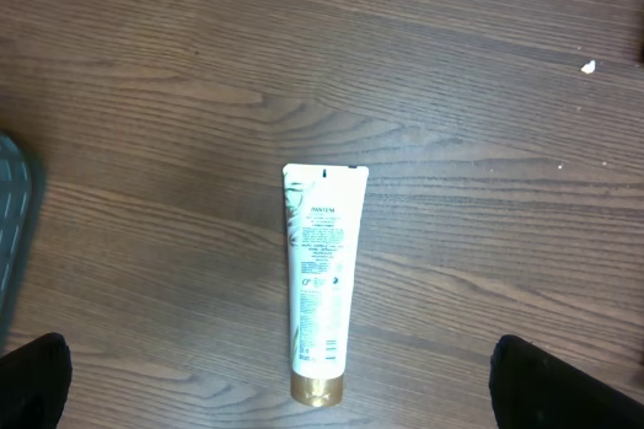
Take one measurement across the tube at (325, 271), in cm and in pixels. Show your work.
Actual span ≈ 21.8 cm
Endpoints: (325, 165), (325, 406)
Span in the image = 406 − 165 = 241 px
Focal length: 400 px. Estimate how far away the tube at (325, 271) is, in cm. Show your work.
Distance = focal length × actual span ÷ span in the image = 400 × 21.8 ÷ 241 = 36.2 cm
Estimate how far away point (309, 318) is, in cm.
35.2
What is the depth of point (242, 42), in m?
0.37
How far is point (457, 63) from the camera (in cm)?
35.8
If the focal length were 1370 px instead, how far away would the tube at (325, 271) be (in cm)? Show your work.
Distance = focal length × actual span ÷ span in the image = 1370 × 21.8 ÷ 241 = 123.9 cm
